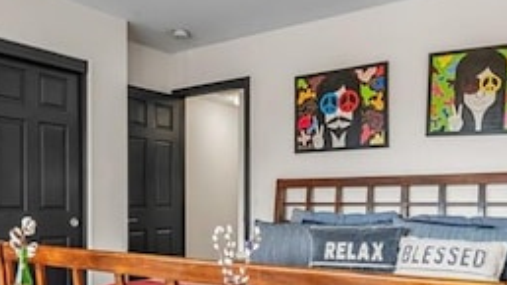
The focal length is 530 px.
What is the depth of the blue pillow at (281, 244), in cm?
331.7
